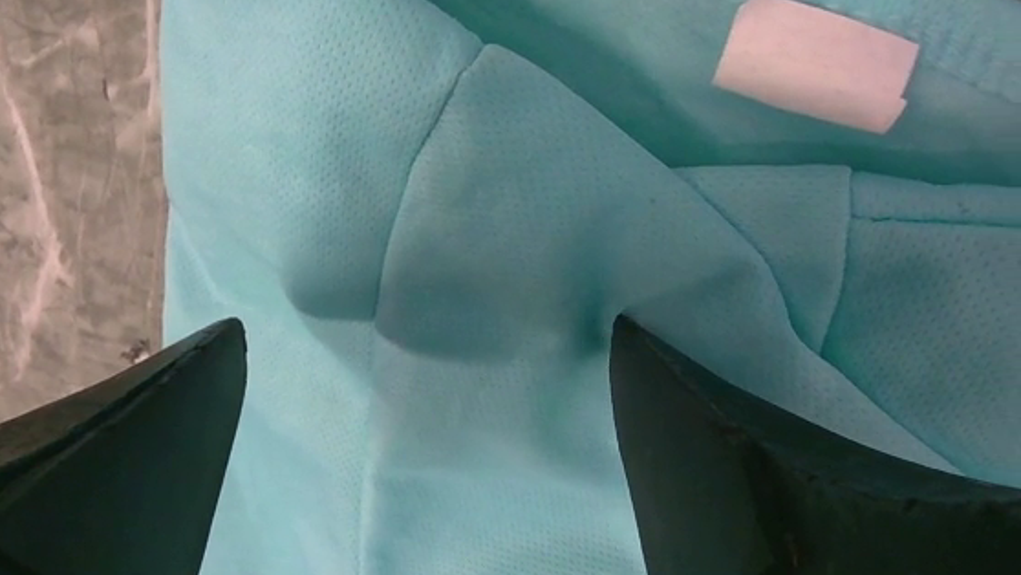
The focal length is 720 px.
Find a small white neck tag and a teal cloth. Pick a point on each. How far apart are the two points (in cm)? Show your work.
Small white neck tag: at (798, 57), depth ≈ 11.2 cm
Teal cloth: at (454, 143), depth ≈ 12.4 cm
Gap across the image ≈ 5.5 cm
Depth gap = 12.4 − 11.2 = 1.2 cm
Total distance = √(gap across the image² + depth gap²) = √(5.5² + 1.2²) = 5.6 cm
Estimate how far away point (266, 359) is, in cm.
17.8
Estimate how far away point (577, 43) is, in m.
0.128
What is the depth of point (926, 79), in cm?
10.8
